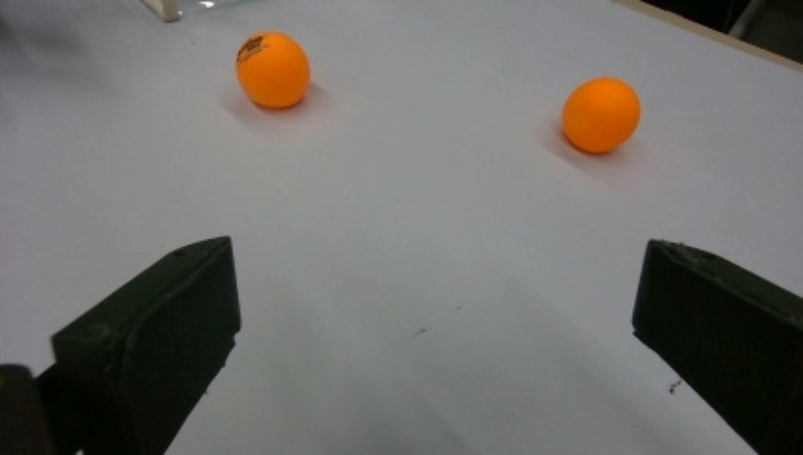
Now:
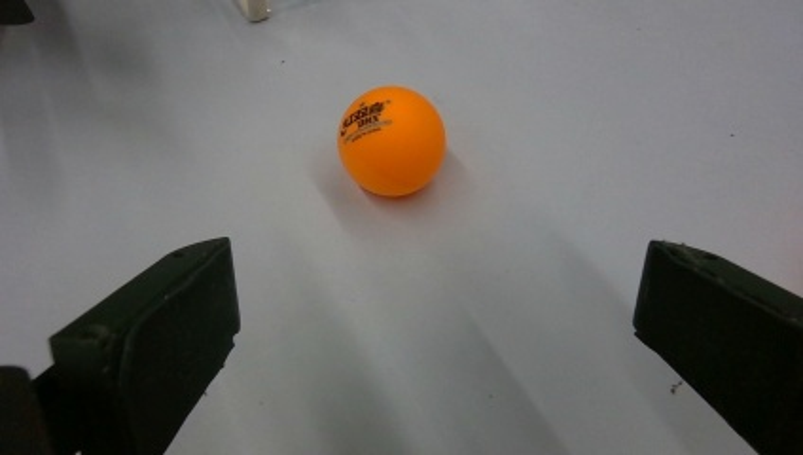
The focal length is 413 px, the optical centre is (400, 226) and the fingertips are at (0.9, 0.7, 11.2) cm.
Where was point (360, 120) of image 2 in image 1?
[248, 47]
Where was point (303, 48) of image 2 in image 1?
[208, 36]
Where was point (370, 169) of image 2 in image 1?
[258, 78]
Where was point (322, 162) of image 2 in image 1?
[226, 93]
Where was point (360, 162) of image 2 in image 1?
[251, 75]
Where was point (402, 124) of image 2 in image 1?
[276, 47]
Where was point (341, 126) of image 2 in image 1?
[237, 56]
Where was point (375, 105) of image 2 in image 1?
[258, 37]
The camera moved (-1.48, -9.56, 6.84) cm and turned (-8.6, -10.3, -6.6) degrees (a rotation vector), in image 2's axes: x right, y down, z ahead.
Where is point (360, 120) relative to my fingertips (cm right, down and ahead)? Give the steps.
In image 1: (248, 47)
Lens distortion: small
Without the rotation = (248, 47) rotated by (8.6, 10.3, 6.6) degrees = (345, -35)
Shift in y = -35 - 120 = -155 px
Pixels from centre = -35 - 226 = -261 px
Depth = (focal length * move down - pixels from centre * move ahead) / shift = (413 * (-9.56) - (-261) * 6.84) / (-155) = (-3948.28 - (-1785.24)) / (-155) = -2163.04 / (-155) = 14.0 cm
Right of the camera = (x - centre x) * depth / focal length = (360 - 400) * 14.0 / 413 = -1.4 cm
Down from the camera = (y - centre y) * depth / focal length = (120 - 226) * 14.0 / 413 = -3.6 cm
Offset = (right, down, depth) - fingertips = (-1.4, -3.6, 14.0) - (0.9, 0.7, 11.2) = (-2.3, -4.3, 2.8) cm
Between the fingers? no
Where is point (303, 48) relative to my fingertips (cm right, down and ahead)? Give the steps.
In image 1: (208, 36)
Lens distortion: small
Without the rotation = (208, 36) rotated by (8.6, 10.3, 6.6) degrees = (306, -48)
Shift in y = -48 - 48 = -96 px
Pixels from centre = -48 - 226 = -274 px
Depth = (focal length * move down - pixels from centre * move ahead) / shift = (413 * (-9.56) - (-274) * 6.84) / (-96) = (-3948.28 - (-1874.16)) / (-96) = -2074.12 / (-96) = 21.6 cm
Right of the camera = (x - centre x) * depth / focal length = (303 - 400) * 21.6 / 413 = -5.1 cm
Down from the camera = (y - centre y) * depth / focal length = (48 - 226) * 21.6 / 413 = -9.3 cm
Offset = (right, down, depth) - fingertips = (-5.1, -9.3, 21.6) - (0.9, 0.7, 11.2) = (-6.0, -10.0, 10.4) cm
Between the fingers? no
